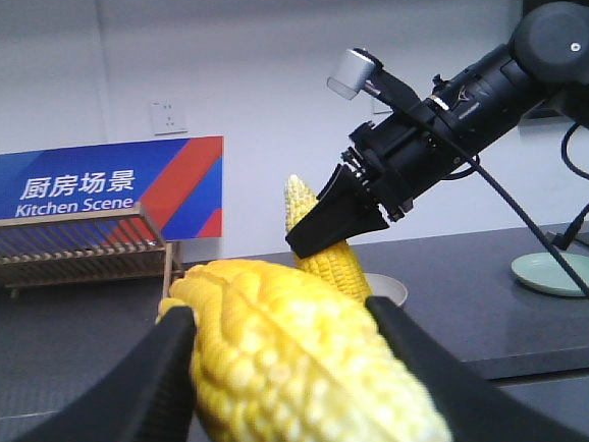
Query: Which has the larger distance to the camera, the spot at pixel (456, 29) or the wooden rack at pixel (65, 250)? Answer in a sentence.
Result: The spot at pixel (456, 29) is farther.
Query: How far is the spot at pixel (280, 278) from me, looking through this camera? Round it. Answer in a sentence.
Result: It's 0.1 m away.
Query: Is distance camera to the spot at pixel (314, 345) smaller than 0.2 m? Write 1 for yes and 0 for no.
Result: 1
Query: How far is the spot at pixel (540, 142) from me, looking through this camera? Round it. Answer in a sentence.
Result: I'd estimate 1.4 m.
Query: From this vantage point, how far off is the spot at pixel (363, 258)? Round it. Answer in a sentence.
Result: The depth is 1.3 m.
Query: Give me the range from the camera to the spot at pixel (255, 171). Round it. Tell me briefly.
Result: 1.3 m, roughly.
